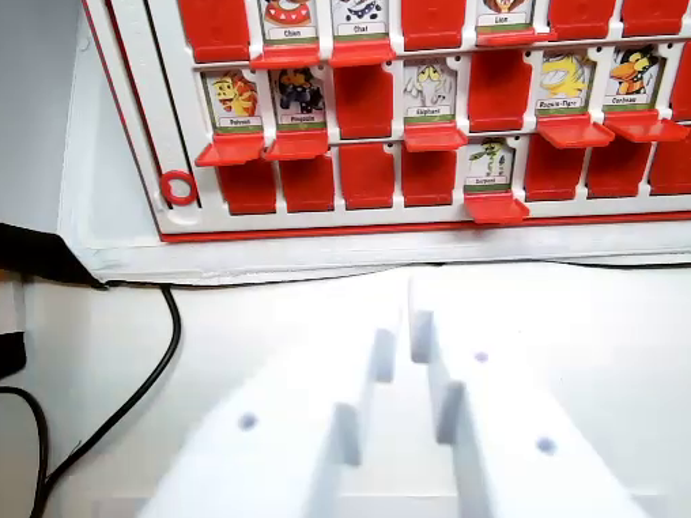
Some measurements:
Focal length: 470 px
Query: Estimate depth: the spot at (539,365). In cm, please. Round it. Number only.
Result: 26
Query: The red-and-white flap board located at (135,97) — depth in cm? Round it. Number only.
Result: 23
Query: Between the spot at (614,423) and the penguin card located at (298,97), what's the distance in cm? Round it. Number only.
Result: 23
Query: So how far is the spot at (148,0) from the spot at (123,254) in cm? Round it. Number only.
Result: 14
